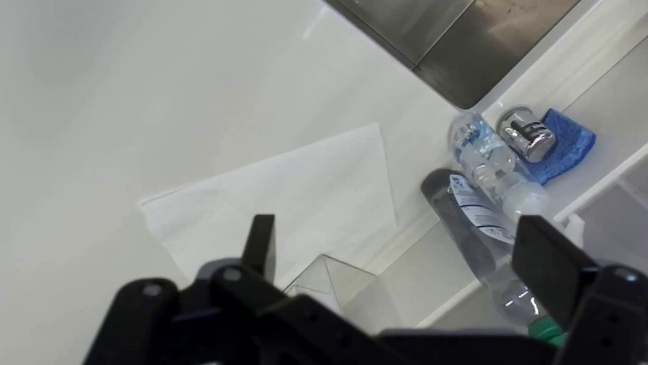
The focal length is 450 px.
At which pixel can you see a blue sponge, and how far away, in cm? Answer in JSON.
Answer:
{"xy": [574, 139], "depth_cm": 49.9}

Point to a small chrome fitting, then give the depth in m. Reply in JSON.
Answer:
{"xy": [526, 134], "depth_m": 0.503}

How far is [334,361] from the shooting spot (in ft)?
0.261

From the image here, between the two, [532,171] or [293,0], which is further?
[532,171]

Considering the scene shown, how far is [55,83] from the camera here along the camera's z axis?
0.375m

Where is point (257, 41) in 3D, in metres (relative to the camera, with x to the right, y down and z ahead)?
(-0.060, -0.127, 0.399)

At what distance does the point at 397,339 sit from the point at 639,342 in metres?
0.045

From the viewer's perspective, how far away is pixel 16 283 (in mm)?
502

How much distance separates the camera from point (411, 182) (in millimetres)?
564

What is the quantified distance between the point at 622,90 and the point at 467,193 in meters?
0.210

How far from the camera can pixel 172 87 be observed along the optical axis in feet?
1.328

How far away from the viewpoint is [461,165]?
1.753 ft

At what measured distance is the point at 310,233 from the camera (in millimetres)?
575

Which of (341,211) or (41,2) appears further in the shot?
(341,211)

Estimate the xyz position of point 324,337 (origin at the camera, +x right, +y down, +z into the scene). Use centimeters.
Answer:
(0.0, 3.0, 8.6)

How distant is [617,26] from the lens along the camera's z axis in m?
0.494

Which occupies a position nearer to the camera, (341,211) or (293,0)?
(293,0)

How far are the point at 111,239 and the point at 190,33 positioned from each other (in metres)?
0.259

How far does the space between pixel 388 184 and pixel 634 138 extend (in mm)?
261
